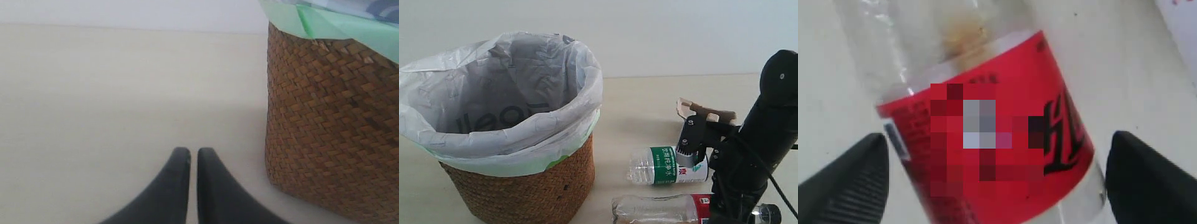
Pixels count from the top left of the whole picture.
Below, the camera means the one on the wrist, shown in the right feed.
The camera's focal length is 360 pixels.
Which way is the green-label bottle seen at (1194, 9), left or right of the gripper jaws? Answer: right
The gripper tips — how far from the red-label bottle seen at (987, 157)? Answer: 2.2cm
